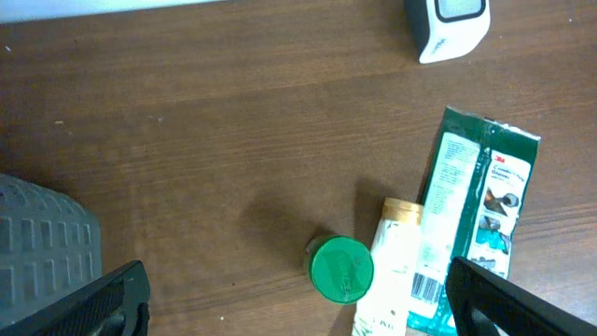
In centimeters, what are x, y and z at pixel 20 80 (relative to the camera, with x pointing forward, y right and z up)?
(39.6, -36.8, 11.6)

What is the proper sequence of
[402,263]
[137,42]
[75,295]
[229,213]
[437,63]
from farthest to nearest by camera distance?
[437,63] > [137,42] > [229,213] > [402,263] > [75,295]

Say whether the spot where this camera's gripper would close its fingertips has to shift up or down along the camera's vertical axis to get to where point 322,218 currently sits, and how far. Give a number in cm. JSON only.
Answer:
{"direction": "down", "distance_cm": 3.2}

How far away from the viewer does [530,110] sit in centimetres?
45.5

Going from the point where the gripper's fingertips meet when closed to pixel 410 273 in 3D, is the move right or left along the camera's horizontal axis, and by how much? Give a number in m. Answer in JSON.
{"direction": "right", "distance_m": 0.136}

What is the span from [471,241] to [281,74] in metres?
0.34

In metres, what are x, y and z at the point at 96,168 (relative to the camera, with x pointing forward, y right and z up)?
(0.384, -0.259, 0.000)

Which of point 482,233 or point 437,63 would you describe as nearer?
point 482,233

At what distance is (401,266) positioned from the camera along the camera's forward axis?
359 mm

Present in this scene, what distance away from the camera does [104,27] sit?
0.42 m

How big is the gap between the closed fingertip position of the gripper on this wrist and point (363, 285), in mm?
239

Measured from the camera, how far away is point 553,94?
1.520 feet

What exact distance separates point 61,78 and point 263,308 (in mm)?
402

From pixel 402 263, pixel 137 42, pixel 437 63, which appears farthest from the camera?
pixel 437 63

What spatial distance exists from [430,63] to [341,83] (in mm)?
142

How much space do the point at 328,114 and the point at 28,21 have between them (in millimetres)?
431

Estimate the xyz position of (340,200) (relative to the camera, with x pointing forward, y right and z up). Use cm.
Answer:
(40.5, 5.6, -4.2)

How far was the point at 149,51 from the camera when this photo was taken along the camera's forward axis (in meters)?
0.42

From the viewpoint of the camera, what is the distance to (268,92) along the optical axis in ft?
1.39

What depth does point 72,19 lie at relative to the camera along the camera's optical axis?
0.42 meters

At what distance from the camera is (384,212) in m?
0.38

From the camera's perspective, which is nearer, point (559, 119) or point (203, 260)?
point (203, 260)

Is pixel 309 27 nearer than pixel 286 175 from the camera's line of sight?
No

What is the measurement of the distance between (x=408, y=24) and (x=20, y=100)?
21.77 inches

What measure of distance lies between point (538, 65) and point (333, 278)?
467 millimetres

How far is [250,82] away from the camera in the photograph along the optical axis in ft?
1.39

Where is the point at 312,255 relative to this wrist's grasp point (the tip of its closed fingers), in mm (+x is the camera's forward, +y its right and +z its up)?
(224, 16, -57)
